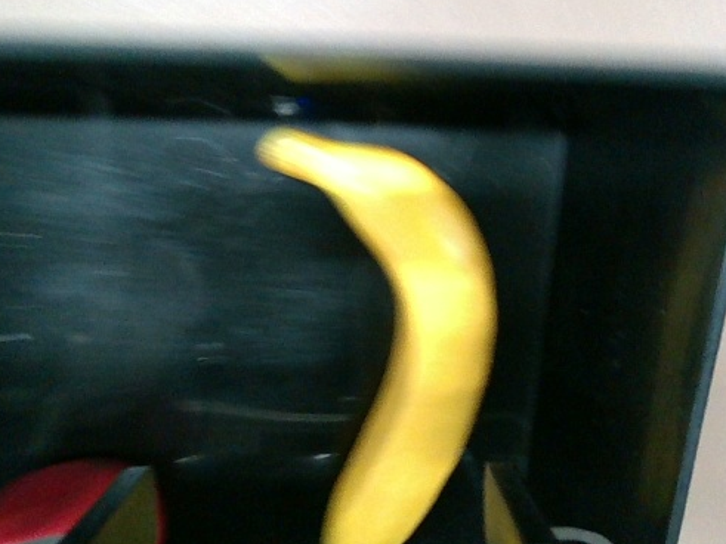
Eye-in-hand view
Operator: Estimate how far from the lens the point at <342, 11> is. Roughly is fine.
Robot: Approx. 22 centimetres
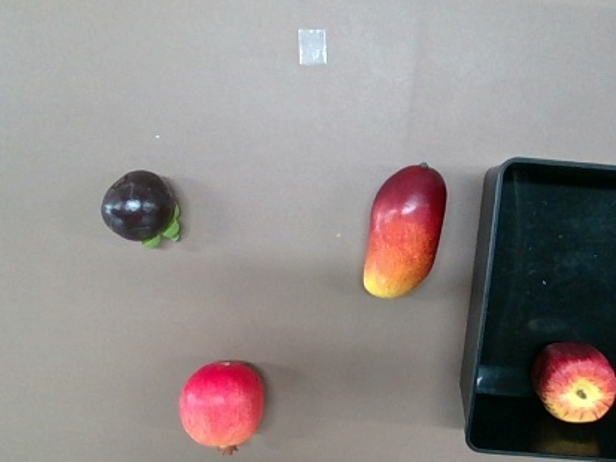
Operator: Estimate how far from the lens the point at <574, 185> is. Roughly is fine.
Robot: Approx. 51 centimetres
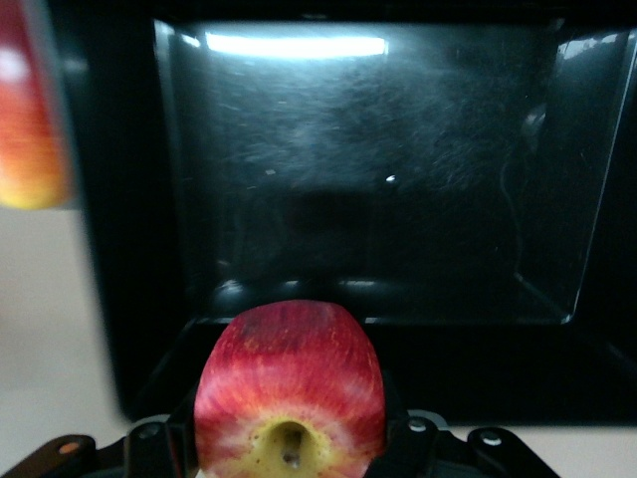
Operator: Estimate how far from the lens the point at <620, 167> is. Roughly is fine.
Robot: Approx. 26 centimetres
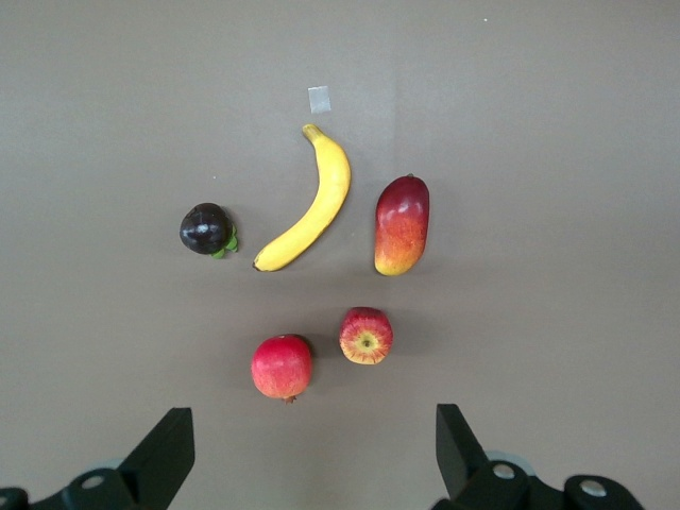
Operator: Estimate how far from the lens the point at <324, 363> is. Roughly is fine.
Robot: Approx. 57 centimetres
